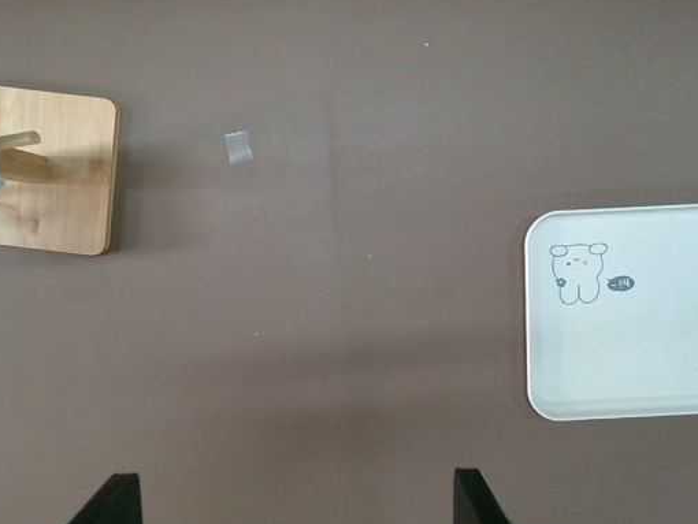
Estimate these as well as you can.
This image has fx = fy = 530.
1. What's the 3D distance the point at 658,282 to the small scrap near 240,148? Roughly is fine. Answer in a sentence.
Measured in 3D, the distance from the point at 658,282 to the small scrap near 240,148 is 45 centimetres.
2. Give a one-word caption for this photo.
Tabletop
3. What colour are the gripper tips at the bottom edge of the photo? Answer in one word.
Black
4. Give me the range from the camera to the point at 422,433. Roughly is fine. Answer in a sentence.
The point at 422,433 sits 56 centimetres from the camera.
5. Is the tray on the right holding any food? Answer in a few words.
No, it's empty.
